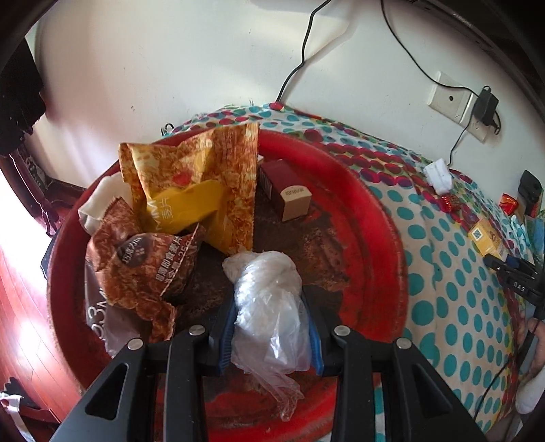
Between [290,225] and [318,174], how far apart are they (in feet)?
0.263

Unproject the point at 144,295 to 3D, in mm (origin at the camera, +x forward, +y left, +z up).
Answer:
(89, 63, -31)

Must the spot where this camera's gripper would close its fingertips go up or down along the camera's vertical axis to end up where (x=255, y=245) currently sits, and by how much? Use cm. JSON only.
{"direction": "up", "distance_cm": 2.4}

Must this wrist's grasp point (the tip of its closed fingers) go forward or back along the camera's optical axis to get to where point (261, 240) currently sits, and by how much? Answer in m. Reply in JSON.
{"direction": "forward", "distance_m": 0.058}

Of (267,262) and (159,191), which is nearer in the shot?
(267,262)

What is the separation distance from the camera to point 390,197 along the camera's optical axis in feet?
0.799

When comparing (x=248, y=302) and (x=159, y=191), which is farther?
(x=159, y=191)

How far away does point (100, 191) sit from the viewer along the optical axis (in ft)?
0.504

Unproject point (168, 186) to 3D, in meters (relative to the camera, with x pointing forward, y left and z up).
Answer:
(0.143, 0.076, 0.036)

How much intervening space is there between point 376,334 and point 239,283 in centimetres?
10.6

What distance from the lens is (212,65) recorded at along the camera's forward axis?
1.062ft

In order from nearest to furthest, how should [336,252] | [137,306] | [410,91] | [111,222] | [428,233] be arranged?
1. [137,306]
2. [111,222]
3. [336,252]
4. [428,233]
5. [410,91]

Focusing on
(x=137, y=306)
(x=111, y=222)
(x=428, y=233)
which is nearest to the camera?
(x=137, y=306)

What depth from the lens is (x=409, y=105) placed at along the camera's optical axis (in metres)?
0.277

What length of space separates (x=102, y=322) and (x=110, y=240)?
0.185 feet

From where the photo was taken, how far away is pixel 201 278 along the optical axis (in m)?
0.162

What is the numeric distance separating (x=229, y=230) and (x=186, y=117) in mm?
446

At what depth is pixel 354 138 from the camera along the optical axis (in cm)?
33.4

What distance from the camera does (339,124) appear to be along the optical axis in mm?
358

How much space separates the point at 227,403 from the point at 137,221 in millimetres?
145

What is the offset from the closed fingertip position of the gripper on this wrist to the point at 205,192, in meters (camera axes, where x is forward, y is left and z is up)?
(0.014, 0.046, 0.065)

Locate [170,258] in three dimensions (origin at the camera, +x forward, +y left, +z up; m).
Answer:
(0.096, 0.050, -0.012)

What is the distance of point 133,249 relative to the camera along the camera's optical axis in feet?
0.305

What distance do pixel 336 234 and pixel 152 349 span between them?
180 mm

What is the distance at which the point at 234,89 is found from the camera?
0.365 meters

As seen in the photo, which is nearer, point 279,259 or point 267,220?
point 279,259

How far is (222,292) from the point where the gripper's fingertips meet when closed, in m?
0.046
